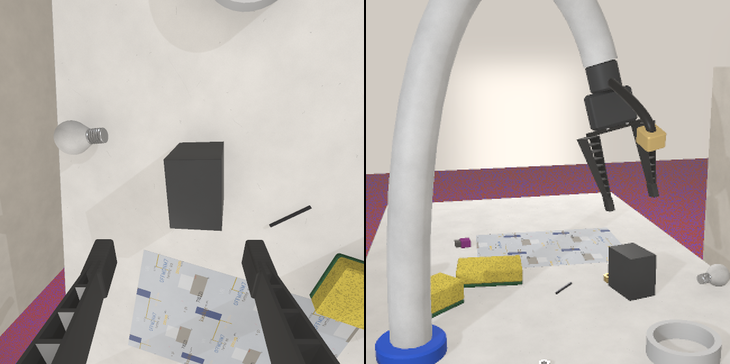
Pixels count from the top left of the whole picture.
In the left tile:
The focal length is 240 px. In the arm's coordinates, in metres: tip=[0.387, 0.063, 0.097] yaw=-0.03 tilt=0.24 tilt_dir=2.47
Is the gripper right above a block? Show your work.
Block: pixel (195, 185)
Spot straight below the gripper: (198, 192)
Error right in the picture ~ -0.003 m
Error up in the picture ~ 0.006 m
Picture right, in the arm's axes = (cos(yaw), sin(yaw)) = (cos(-0.03), sin(-0.03)) = (1.000, -0.030)
Picture up, in the arm's axes = (-sin(yaw), cos(yaw)) = (0.030, 1.000)
Move = error right * picture right + error up * picture up = -0.003 * (1.000, -0.030) + 0.006 * (0.030, 1.000) = (-0.003, 0.006) m
Goal = tip + move = (0.387, 0.063) + (-0.003, 0.006) = (0.384, 0.069) m
Distance to move = sqrt((-0.003)**2 + 0.006**2) = 0.007 m
Lined up (within 0.02 m)? 0.007 < 0.02, so yes
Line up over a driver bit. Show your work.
Driver bit: pixel (290, 215)
Spot straight below the gripper: (198, 192)
Error right in the picture ~ 0.097 m
Error up in the picture ~ -0.048 m
Picture right, in the arm's axes = (cos(yaw), sin(yaw)) = (cos(-0.03), sin(-0.03)) = (1.000, -0.030)
Picture up, in the arm's axes = (-sin(yaw), cos(yaw)) = (0.030, 1.000)
Move = error right * picture right + error up * picture up = 0.097 * (1.000, -0.030) + (-0.048) * (0.030, 1.000) = (0.096, -0.051) m
Goal = tip + move = (0.387, 0.063) + (0.096, -0.051) = (0.483, 0.012) m
Distance to move = sqrt(0.096**2 + (-0.051)**2) = 0.109 m
Lined up already (within 0.02 m)? 0.109 >= 0.02, so no
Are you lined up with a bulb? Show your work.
Bulb: pixel (77, 137)
Spot straight below the gripper: (198, 192)
Error right in the picture ~ -0.133 m
Error up in the picture ~ 0.033 m
Picture right, in the arm's axes = (cos(yaw), sin(yaw)) = (cos(-0.03), sin(-0.03)) = (1.000, -0.030)
Picture up, in the arm's axes = (-sin(yaw), cos(yaw)) = (0.030, 1.000)
Move = error right * picture right + error up * picture up = -0.133 * (1.000, -0.030) + 0.033 * (0.030, 1.000) = (-0.132, 0.037) m
Goal = tip + move = (0.387, 0.063) + (-0.132, 0.037) = (0.255, 0.100) m
Distance to move = sqrt((-0.132)**2 + 0.037**2) = 0.137 m
Lined up (within 0.02 m)? 0.137 >= 0.02, so no
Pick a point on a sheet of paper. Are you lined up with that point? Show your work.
Sheet of paper: pixel (208, 316)
Spot straight below the gripper: (198, 192)
Error right in the picture ~ 0.016 m
Error up in the picture ~ -0.229 m
Picture right, in the arm's axes = (cos(yaw), sin(yaw)) = (cos(-0.03), sin(-0.03)) = (1.000, -0.030)
Picture up, in the arm's axes = (-sin(yaw), cos(yaw)) = (0.030, 1.000)
Move = error right * picture right + error up * picture up = 0.016 * (1.000, -0.030) + (-0.229) * (0.030, 1.000) = (0.009, -0.229) m
Goal = tip + move = (0.387, 0.063) + (0.009, -0.229) = (0.396, -0.166) m
Distance to move = sqrt(0.009**2 + (-0.229)**2) = 0.229 m
Lined up (within 0.02 m)? 0.229 >= 0.02, so no
